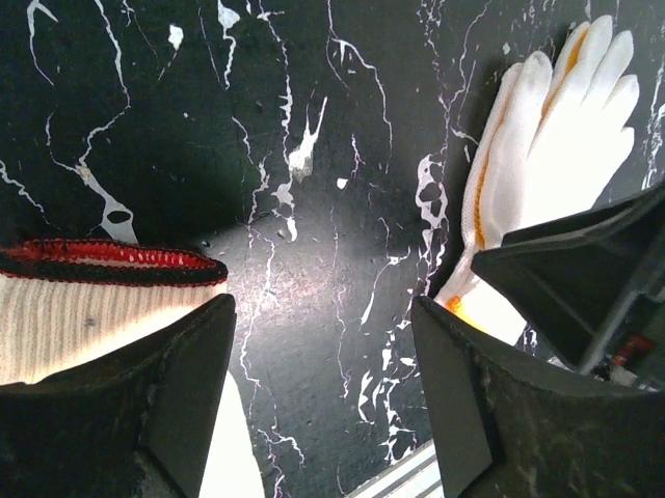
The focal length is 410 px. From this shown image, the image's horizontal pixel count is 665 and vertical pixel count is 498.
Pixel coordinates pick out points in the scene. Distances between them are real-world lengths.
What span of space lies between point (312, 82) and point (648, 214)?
0.456ft

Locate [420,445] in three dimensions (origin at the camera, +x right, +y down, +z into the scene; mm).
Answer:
(68, 137, 287)

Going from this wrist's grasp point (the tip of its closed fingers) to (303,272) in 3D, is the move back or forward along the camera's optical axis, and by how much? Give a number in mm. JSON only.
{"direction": "forward", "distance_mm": 45}

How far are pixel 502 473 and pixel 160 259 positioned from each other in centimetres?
12.4

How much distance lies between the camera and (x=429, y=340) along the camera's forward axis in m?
0.122

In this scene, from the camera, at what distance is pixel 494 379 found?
7.7 centimetres

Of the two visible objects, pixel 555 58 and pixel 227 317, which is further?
pixel 555 58

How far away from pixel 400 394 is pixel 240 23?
222 millimetres

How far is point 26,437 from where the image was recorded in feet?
0.166

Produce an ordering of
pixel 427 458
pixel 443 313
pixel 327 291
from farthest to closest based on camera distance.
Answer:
pixel 427 458, pixel 327 291, pixel 443 313

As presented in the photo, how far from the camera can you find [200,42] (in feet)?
0.474

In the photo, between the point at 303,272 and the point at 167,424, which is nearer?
the point at 167,424

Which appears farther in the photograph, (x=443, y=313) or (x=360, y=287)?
(x=360, y=287)

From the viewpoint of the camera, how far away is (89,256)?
0.443ft

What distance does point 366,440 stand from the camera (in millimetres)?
252

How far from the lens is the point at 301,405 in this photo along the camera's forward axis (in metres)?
0.215

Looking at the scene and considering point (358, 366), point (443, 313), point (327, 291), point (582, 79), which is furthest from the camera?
point (582, 79)

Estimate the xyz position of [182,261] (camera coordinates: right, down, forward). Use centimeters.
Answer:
(-5.3, 0.3, 15.2)

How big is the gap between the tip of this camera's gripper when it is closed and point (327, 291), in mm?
56

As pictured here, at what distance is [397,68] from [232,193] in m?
0.102

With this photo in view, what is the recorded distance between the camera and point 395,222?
22.0cm

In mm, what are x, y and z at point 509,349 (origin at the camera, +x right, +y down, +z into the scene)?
(43, 23, 95)

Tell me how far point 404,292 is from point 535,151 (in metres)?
0.122

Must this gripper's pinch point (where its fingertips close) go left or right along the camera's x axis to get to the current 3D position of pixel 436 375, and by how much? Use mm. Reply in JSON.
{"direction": "right", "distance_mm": 32}

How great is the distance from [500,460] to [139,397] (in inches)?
2.62

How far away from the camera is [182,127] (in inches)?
5.85

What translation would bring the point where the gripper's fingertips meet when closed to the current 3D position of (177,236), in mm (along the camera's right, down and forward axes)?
(-56, -25, 8)
